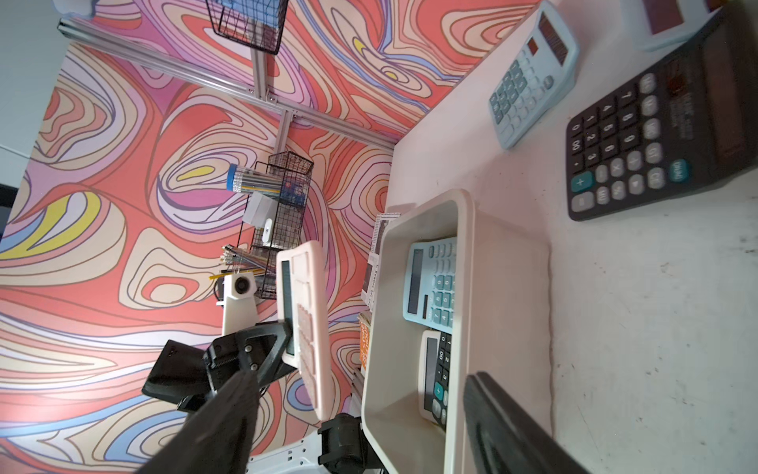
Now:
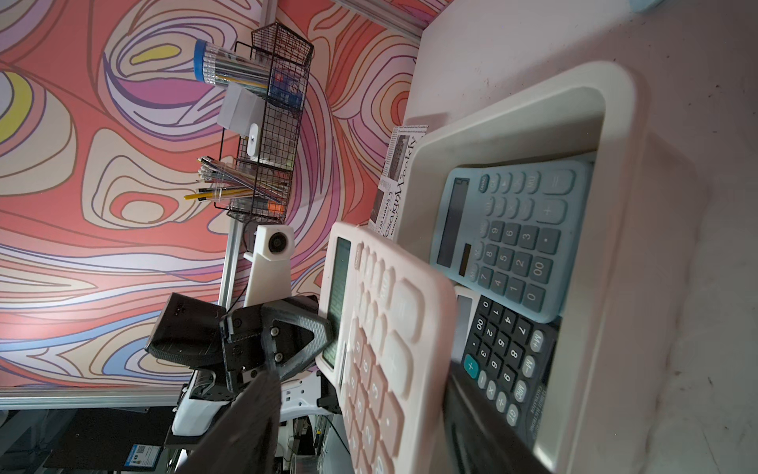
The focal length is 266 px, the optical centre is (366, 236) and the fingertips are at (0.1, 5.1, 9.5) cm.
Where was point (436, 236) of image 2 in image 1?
[405, 292]
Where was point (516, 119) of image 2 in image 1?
[437, 212]
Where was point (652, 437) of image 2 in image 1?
[554, 415]
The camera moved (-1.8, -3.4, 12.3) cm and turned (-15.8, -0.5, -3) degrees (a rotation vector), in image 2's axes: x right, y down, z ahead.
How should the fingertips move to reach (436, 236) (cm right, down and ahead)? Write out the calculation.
Same point in image 1: (405, 292)
Lens distortion: small
Corrected for the turn = (405, 292) rotated by (15.8, 0.5, 3) degrees = (406, 220)
Shift in x = 406 - 436 = -30 px
Pixels from centre = 406 - 366 = 40 px
Depth = (focal length * move right - pixels from centre * move ahead) / shift = (266 * (-1.8) - 40 * 12.3) / (-30) = (-478.8 - 492) / (-30) = -970.8 / (-30) = 32.4 cm
Right of the camera = (x - centre x) * depth / focal length = (436 - 366) * 32.4 / 266 = 8.5 cm
Down from the camera = (y - centre y) * depth / focal length = (236 - 236) * 32.4 / 266 = 0.0 cm
Offset = (right, down, depth) - fingertips = (8.5, 0.0, 32.4) - (0.1, 5.1, 9.5) = (8.4, -5.1, 22.9) cm
Would the fingertips close on that exact spot? no
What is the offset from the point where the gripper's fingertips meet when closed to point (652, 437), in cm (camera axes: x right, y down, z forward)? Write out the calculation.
Same point in image 1: (554, 415)
Lens distortion: small
Corrected for the turn = (554, 415) rotated by (15.8, 0.5, 3) degrees = (526, 332)
Shift in x = 526 - 652 = -126 px
Pixels from centre = 526 - 366 = 160 px
Depth = (focal length * move right - pixels from centre * move ahead) / shift = (266 * (-1.8) - 160 * 12.3) / (-126) = (-478.8 - 1968) / (-126) = -2446.8 / (-126) = 19.4 cm
Right of the camera ≈ 21.0 cm
Down from the camera ≈ 13.7 cm
Offset = (right, down, depth) - fingertips = (21.0, 13.7, 19.4) - (0.1, 5.1, 9.5) = (20.9, 8.6, 9.9) cm
Would the fingertips close on that exact spot? no
